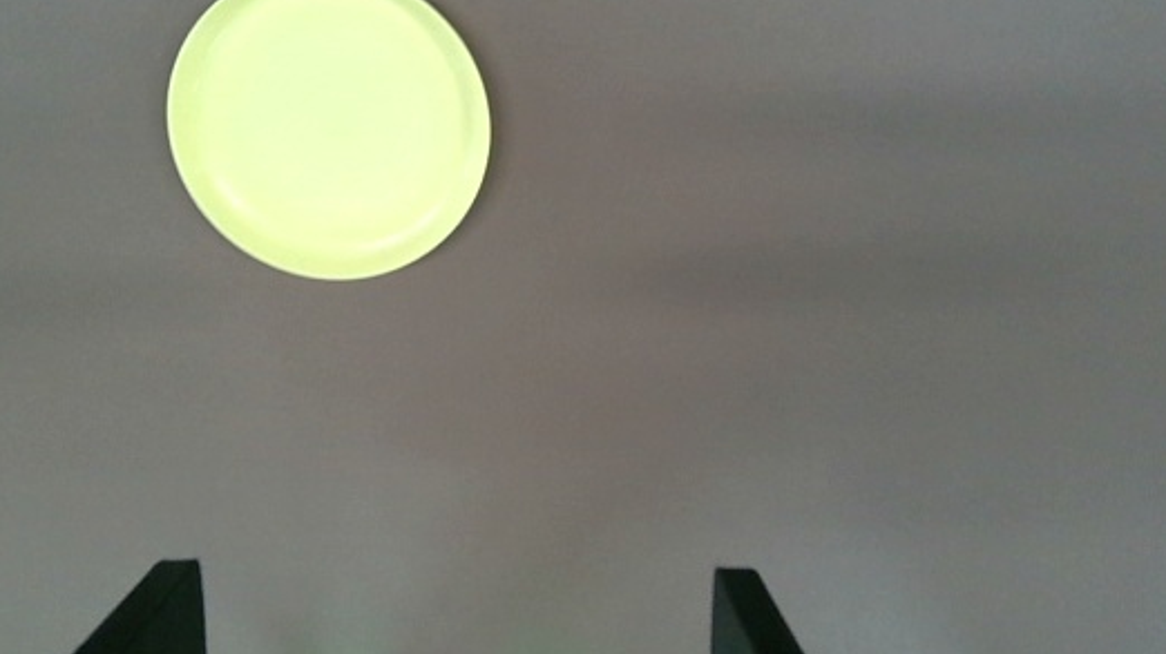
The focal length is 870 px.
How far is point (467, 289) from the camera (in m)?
0.559
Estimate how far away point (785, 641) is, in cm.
12.3
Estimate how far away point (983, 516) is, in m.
0.646
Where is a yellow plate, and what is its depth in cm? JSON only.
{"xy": [327, 108], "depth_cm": 51.0}
